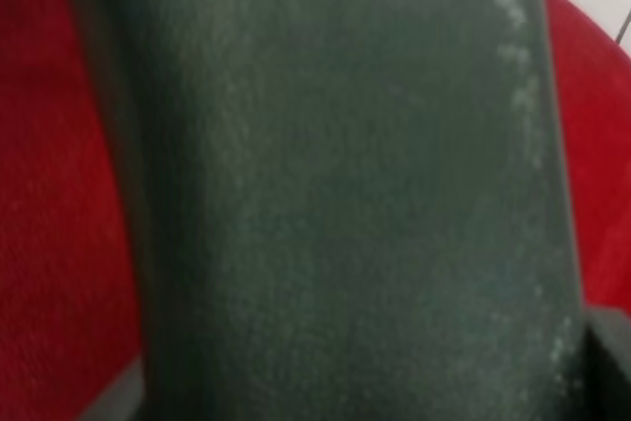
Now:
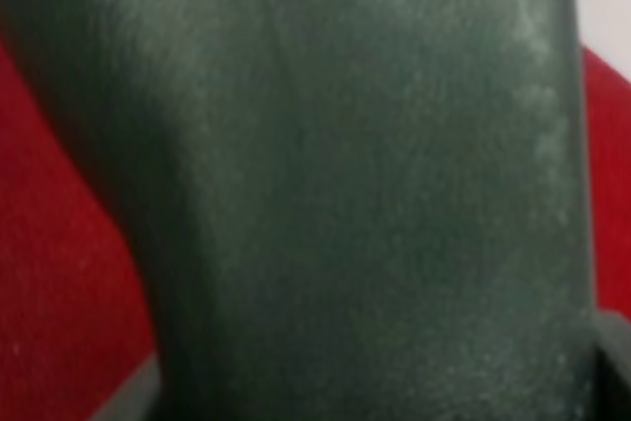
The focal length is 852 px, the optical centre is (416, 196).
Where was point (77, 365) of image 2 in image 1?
[11, 306]
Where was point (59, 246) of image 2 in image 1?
out of view
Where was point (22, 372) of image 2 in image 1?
out of view
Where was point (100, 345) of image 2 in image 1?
[36, 285]
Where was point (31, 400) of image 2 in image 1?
out of view
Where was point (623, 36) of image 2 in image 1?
out of view
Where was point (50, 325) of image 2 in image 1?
out of view
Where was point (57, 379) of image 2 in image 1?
out of view
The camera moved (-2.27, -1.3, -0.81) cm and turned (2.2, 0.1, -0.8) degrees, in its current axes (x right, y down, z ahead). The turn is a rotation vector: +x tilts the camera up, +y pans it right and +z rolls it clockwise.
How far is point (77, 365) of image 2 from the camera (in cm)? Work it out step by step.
Same point in image 1: (11, 306)
Lens distortion: small
Corrected for the turn = (11, 306) rotated by (-2.2, -0.1, 0.8) degrees = (5, 334)
Shift in x = 5 - 77 = -72 px
Pixels from centre = 5 - 416 = -411 px
Depth = (focal length * move right - pixels from centre * move ahead) / shift = (852 * (-2.27) - (-411) * (-0.81)) / (-72) = (-1934.04 - 332.91) / (-72) = -2266.95 / (-72) = 31.5 cm
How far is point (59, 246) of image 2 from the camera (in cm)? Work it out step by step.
Same point in image 1: out of view, so can't triangulate
Depth by eye: about 34.6 cm
